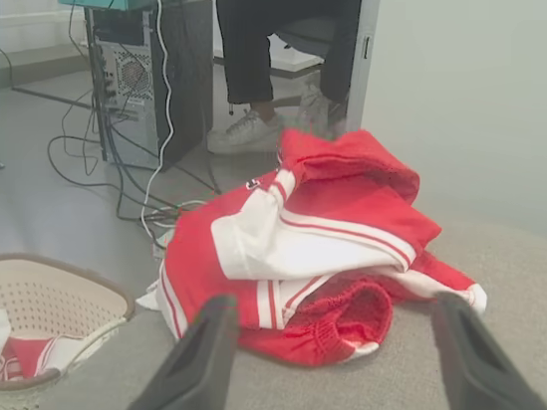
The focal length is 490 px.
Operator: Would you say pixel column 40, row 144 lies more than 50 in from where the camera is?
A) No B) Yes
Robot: B
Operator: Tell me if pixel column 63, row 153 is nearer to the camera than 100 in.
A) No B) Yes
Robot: B
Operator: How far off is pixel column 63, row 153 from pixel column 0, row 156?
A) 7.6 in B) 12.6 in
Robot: A
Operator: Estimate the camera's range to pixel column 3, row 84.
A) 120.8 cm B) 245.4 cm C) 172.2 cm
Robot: B
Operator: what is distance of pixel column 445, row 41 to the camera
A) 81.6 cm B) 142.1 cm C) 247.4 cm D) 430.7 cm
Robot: A
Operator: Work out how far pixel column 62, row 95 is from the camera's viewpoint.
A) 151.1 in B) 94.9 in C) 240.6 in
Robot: B
